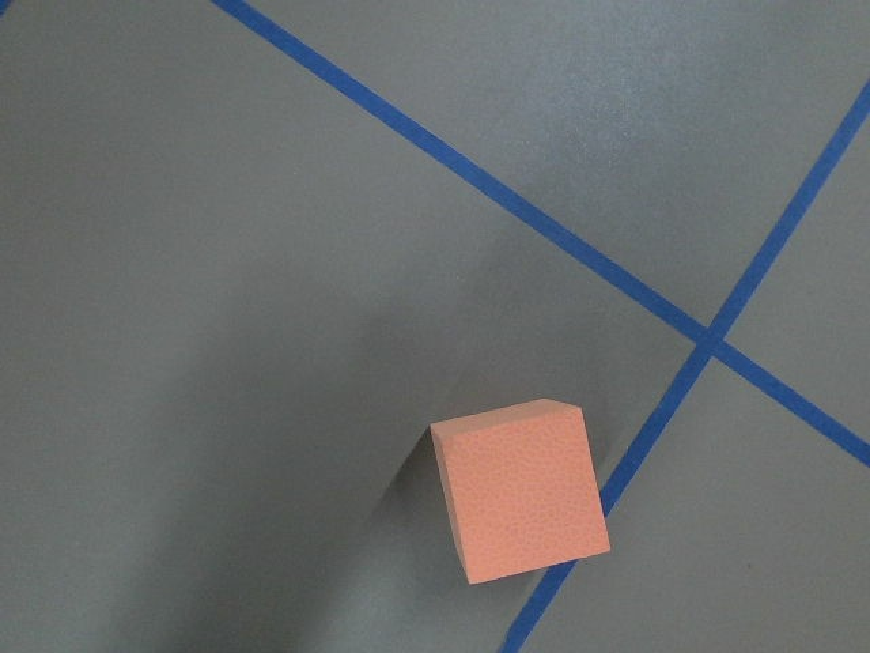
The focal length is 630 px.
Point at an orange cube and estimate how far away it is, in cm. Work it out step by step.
Location: (514, 463)
Endpoints: (447, 504), (593, 472)
Apparent size = sqrt((593 - 447)**2 + (504 - 472)**2) = 149 px
Physical size ~ 6.2 cm
Depth = focal length * physical size / apparent size = 630 * 6.2 / 149 = 26.2 cm
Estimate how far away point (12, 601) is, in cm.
30.0
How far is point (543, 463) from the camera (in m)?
0.259
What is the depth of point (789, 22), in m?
0.344
